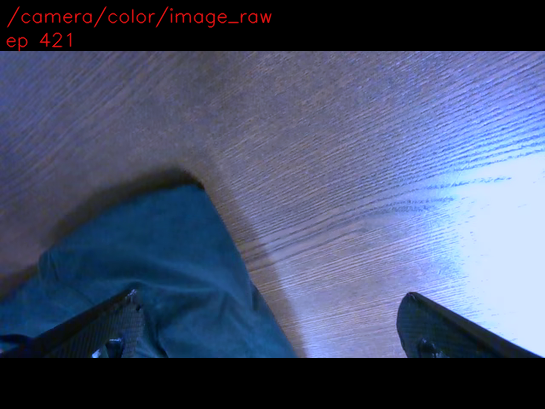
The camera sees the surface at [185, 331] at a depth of 29.6 cm.
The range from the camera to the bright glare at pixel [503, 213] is 18.8 cm.
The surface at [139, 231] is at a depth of 25.7 cm.
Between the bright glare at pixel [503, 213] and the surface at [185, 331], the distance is 30.4 cm.
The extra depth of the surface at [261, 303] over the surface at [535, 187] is 8.9 cm.
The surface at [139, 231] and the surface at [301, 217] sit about 15.3 cm from each other.
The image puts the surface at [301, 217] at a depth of 22.2 cm.
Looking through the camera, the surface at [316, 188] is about 21.0 cm away.
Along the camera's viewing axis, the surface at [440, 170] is 18.5 cm out.
